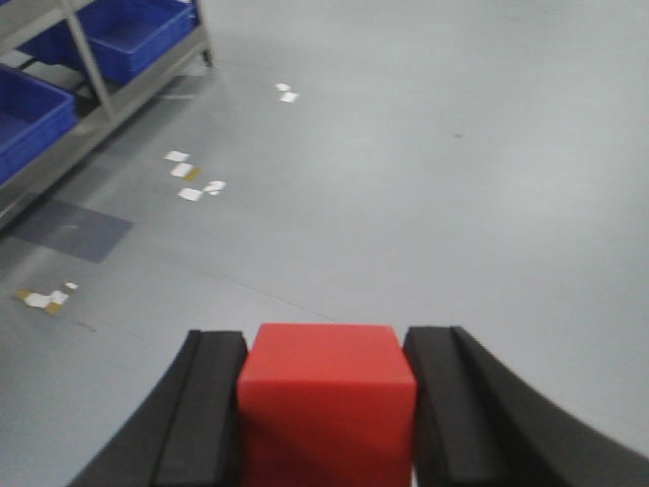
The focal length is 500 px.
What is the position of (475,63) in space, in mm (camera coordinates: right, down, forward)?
(586, -635, 1965)

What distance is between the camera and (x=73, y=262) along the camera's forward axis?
4.706ft

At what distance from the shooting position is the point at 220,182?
161.4 cm

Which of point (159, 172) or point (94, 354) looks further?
point (159, 172)

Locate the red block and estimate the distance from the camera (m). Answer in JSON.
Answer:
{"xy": [327, 407], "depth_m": 0.111}

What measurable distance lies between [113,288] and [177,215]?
0.29 meters

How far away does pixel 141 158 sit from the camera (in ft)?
5.69

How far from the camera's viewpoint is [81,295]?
4.437 feet

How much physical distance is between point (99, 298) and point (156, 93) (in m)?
0.96

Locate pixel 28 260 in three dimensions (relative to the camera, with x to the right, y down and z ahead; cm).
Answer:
(-84.3, 9.6, 145.1)

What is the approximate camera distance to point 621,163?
1503mm

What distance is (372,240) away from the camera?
1386mm

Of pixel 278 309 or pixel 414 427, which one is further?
pixel 278 309

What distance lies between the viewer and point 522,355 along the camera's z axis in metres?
1.12

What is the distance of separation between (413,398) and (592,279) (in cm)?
129.5

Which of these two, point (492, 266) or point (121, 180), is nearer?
point (492, 266)

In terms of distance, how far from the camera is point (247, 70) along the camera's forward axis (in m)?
2.09

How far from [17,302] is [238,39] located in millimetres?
1475
